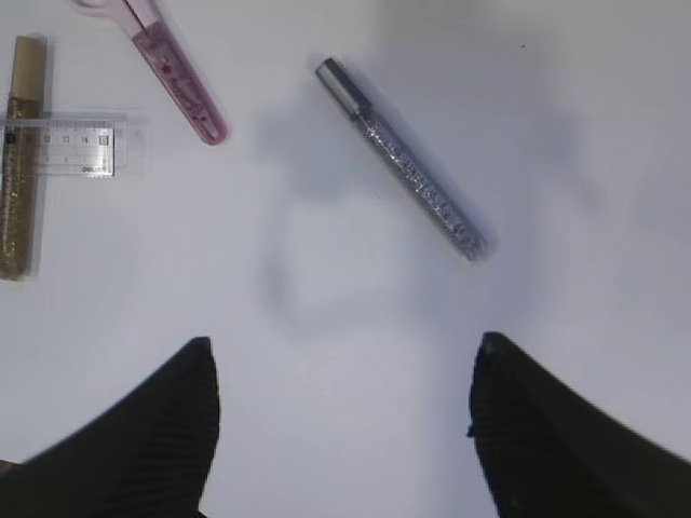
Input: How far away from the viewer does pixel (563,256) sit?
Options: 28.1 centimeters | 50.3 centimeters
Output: 28.1 centimeters
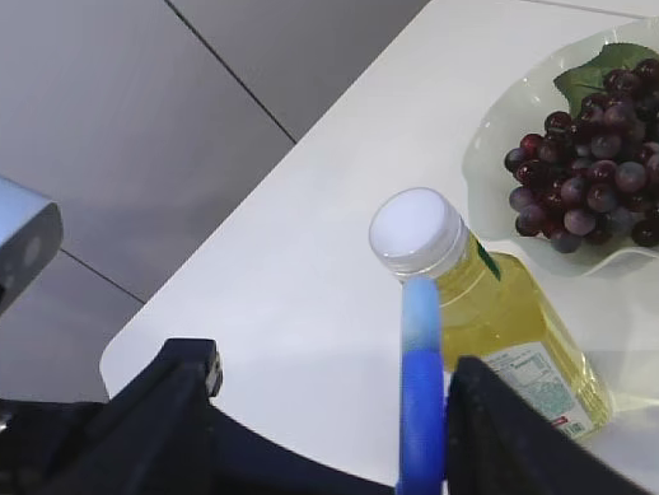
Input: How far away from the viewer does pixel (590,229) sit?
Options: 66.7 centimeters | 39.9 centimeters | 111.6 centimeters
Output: 39.9 centimeters
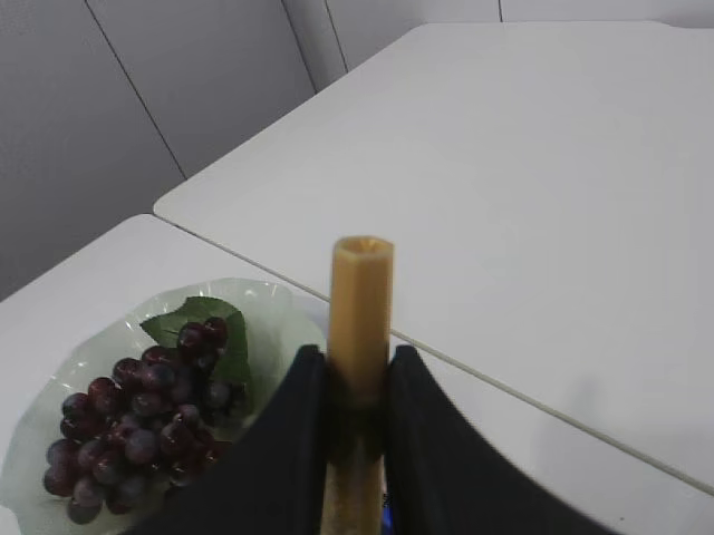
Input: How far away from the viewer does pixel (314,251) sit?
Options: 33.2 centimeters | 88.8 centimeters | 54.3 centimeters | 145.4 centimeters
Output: 54.3 centimeters
